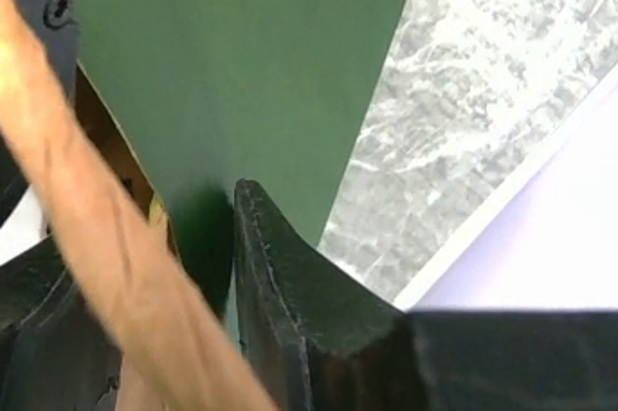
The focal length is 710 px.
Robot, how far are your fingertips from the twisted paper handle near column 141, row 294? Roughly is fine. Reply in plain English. Around 0.09 metres to the twisted paper handle near column 141, row 294.
